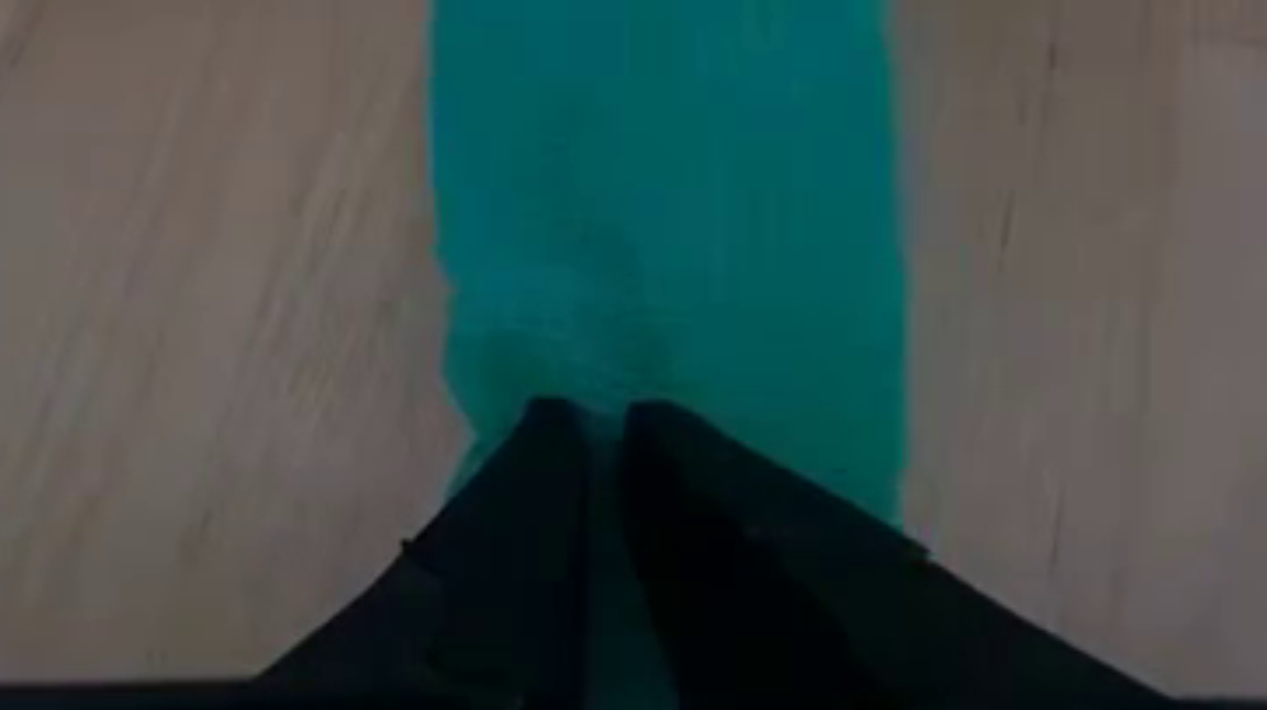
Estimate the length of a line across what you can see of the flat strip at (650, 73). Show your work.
Physical size ≈ 4.2 cm
Edge pixels: (435, 73), (887, 73)
Size in pixels = 887 − 435 = 452 px
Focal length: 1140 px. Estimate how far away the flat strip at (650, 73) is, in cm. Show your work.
Distance from the camera = focal length × physical size ÷ size in pixels = 1140 × 4.2 ÷ 452 = 10.6 cm
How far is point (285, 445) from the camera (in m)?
0.10
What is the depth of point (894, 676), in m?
0.06
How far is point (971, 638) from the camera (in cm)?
6.4
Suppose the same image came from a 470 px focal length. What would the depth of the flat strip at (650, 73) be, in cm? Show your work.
Distance from the camera = focal length × physical size ÷ size in pixels = 470 × 4.2 ÷ 452 = 4.4 cm
